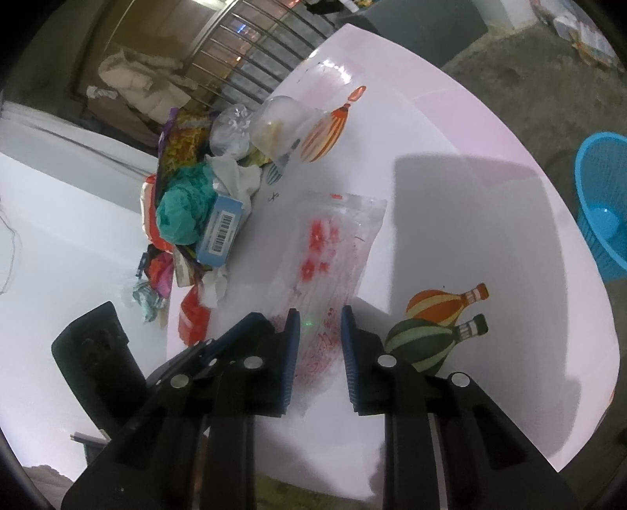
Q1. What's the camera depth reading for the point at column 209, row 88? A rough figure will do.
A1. About 167 cm

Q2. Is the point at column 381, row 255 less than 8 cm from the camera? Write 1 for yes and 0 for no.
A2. 0

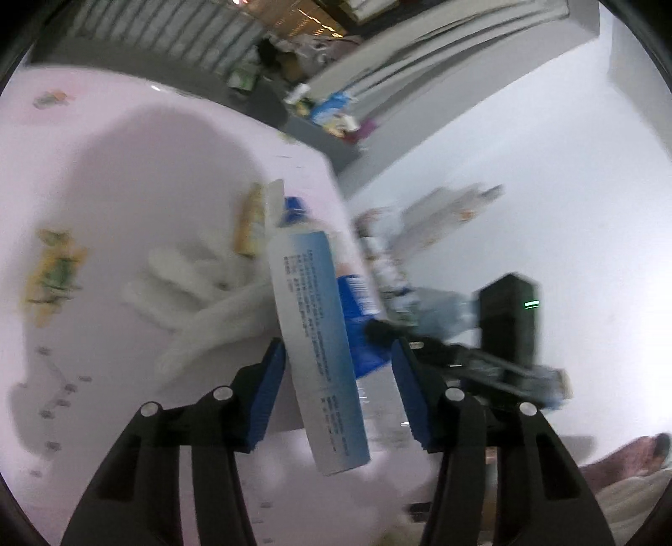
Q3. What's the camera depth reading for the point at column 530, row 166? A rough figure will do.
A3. About 120 cm

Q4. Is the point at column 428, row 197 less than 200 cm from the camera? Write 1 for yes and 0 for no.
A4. 1

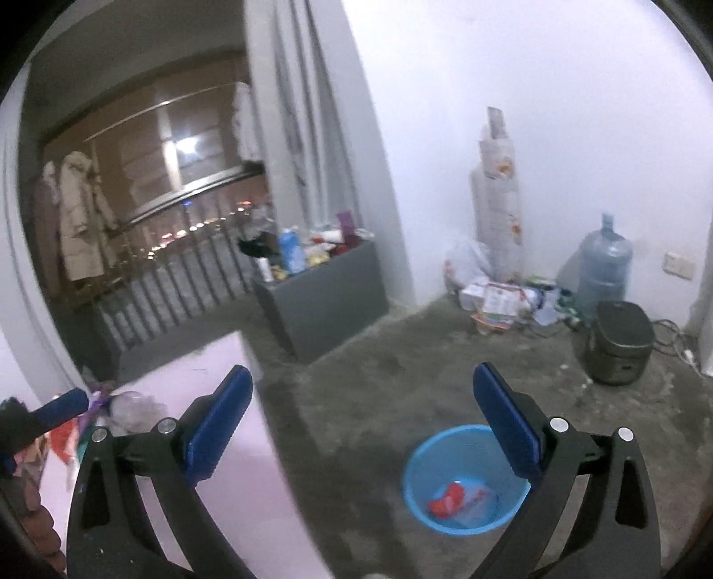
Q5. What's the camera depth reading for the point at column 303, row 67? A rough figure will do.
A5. About 107 cm

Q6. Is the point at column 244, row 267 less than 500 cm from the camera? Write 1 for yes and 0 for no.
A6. 1

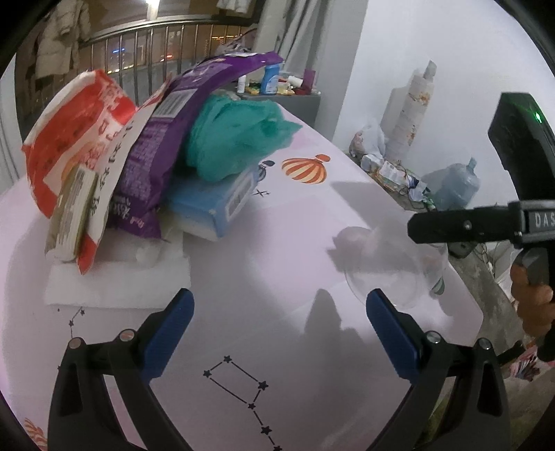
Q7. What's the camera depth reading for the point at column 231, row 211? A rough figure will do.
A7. About 14 cm

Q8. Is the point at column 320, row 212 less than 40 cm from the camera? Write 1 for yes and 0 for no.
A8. 1

